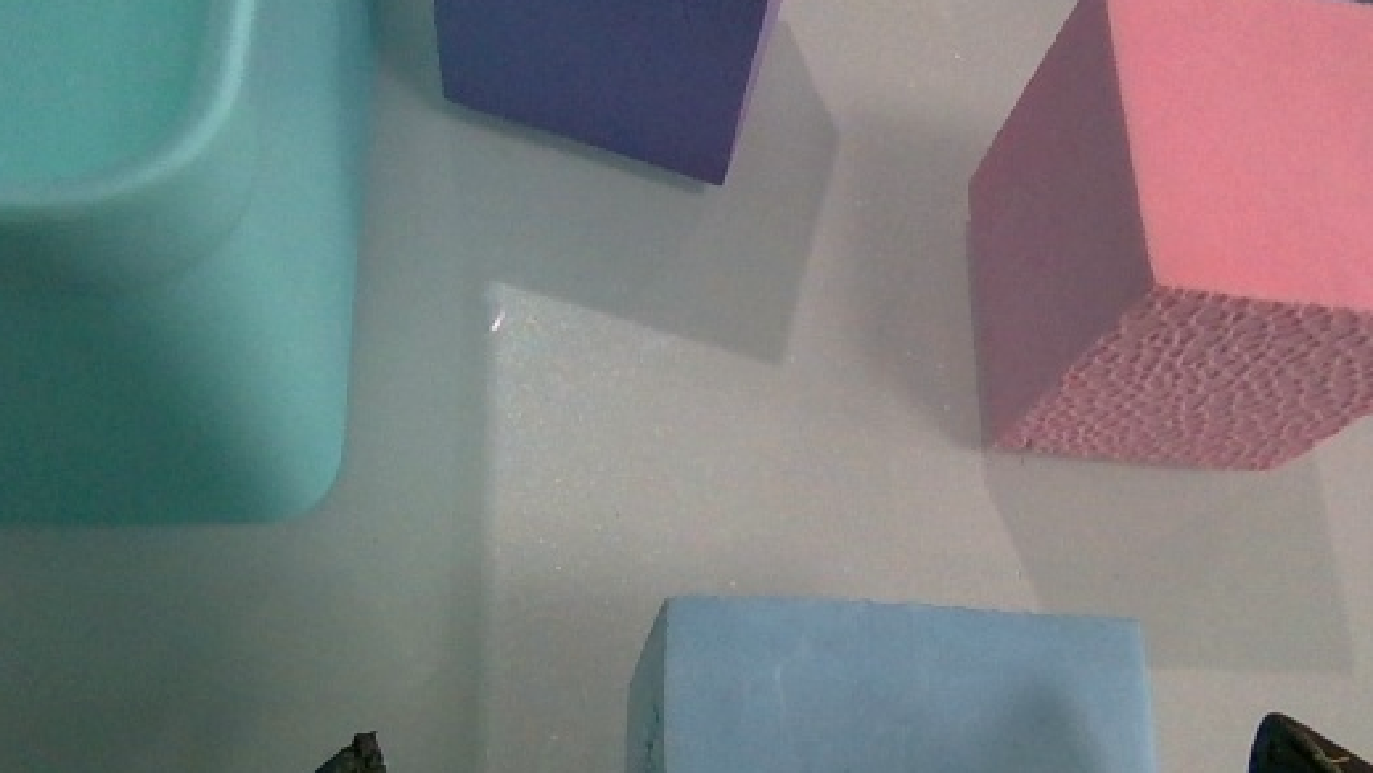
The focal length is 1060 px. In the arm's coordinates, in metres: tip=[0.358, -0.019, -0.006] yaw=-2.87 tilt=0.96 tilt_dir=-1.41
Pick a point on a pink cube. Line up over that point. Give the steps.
Pink cube: at (1234, 244)
Going straight down, the gripper lands at: (753, 756)
Error right in the image ≈ 0.073 m
Error up in the image ≈ 0.076 m
Image right, in the arm's axes = (cos(yaw), sin(yaw)) = (cos(-2.87), sin(-2.87)) = (-0.963, -0.268)
Image up, in the arm's axes = (-sin(yaw), cos(yaw)) = (0.268, -0.963)
Move = error right × image right + error up × image up = 0.073 × (-0.963, -0.268) + 0.076 × (0.268, -0.963) = (-0.050, -0.093) m
Target = tip + move = (0.358, -0.019) + (-0.050, -0.093) = (0.308, -0.112) m
Length of the move = √((-0.050)² + (-0.093)²) = 0.106 m
Lined up to begin with (within 0.02 m)? 0.106 ≥ 0.02, so no
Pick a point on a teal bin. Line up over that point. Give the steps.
Teal bin: at (109, 64)
Going straight down, the gripper lands at: (753, 756)
Error right in the image ≈ -0.116 m
Error up in the image ≈ 0.141 m
Image right, in the arm's axes = (cos(yaw), sin(yaw)) = (cos(-2.87), sin(-2.87)) = (-0.963, -0.268)
Image up, in the arm's axes = (-sin(yaw), cos(yaw)) = (0.268, -0.963)
Move = error right × image right + error up × image up = -0.116 × (-0.963, -0.268) + 0.141 × (0.268, -0.963) = (0.149, -0.105) m
Target = tip + move = (0.358, -0.019) + (0.149, -0.105) = (0.507, -0.124) m
Length of the move = √(0.149² + (-0.105)²) = 0.182 m
Lined up to begin with (within 0.02 m)? 0.182 ≥ 0.02, so no
